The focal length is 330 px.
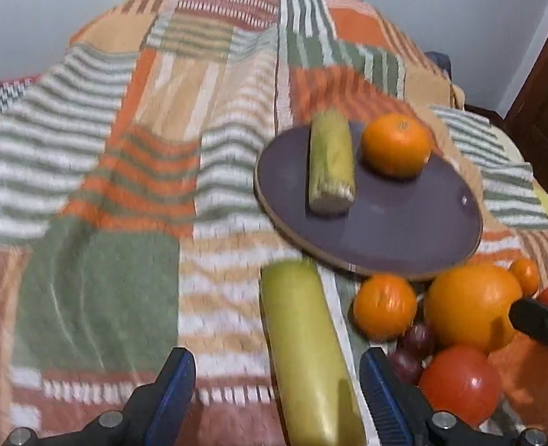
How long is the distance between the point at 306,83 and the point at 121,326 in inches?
13.24

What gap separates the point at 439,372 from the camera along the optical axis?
13.8cm

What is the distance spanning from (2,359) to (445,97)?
0.682 metres

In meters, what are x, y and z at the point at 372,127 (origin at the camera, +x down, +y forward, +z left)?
(-0.087, 0.279, -0.086)

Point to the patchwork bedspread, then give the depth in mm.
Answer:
[89,245], 194 mm

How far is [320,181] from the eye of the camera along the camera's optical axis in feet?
0.759

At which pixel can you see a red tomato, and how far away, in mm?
[460,388], 125 mm

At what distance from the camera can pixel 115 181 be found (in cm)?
22.7

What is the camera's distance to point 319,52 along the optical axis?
45.5 cm

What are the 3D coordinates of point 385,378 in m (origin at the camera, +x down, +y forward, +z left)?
(0.043, 0.083, -0.032)

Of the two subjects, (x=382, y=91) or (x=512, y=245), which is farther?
(x=382, y=91)

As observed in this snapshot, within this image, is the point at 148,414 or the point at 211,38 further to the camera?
the point at 211,38

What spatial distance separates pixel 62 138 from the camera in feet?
0.866

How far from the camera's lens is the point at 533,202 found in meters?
0.332

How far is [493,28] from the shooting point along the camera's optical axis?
1.351 metres

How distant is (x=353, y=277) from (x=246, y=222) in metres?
0.081

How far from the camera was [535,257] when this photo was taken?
252 mm

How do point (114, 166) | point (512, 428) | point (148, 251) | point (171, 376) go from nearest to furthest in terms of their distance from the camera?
point (171, 376) → point (512, 428) → point (148, 251) → point (114, 166)

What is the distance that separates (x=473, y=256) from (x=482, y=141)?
0.247 metres

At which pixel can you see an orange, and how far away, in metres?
(396,145), 0.265 metres

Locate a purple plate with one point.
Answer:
(414, 223)
